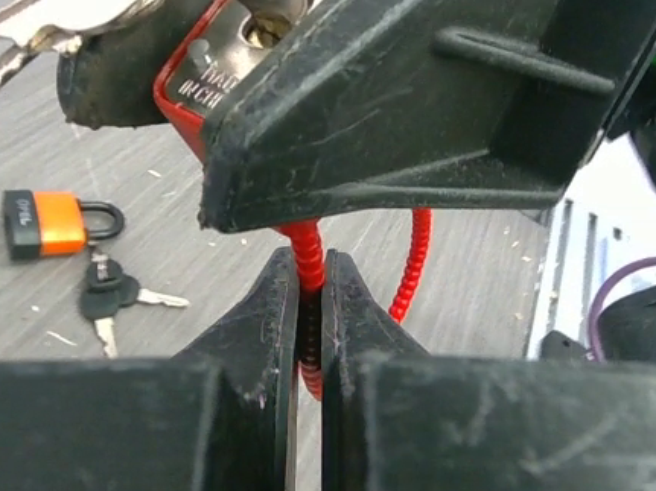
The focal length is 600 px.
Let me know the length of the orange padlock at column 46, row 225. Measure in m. 0.074 metres
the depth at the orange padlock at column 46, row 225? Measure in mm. 362 millimetres
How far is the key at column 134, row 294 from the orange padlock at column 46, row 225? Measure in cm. 6.8 centimetres
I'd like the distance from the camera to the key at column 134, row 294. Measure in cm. 37.0 centimetres
